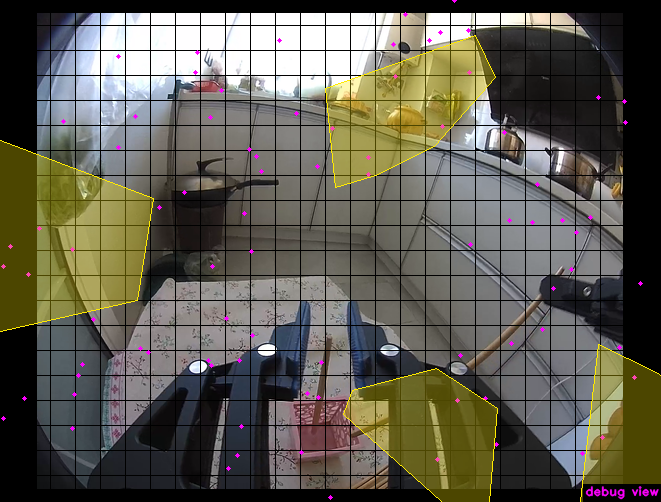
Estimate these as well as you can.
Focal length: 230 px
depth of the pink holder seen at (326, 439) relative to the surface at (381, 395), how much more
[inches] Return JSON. {"answer_in": 7.5}
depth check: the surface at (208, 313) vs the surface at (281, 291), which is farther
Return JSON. {"answer": "surface at (281, 291)"}
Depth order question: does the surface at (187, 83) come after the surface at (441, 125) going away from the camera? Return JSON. {"answer": false}
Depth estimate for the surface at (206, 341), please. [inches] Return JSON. {"answer_in": 14.1}
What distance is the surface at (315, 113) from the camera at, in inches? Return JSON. {"answer_in": 38.7}
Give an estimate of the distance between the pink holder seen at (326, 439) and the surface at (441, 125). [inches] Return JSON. {"answer_in": 75.8}
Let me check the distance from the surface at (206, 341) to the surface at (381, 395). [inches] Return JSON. {"answer_in": 15.9}
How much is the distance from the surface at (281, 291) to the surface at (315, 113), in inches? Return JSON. {"answer_in": 35.8}
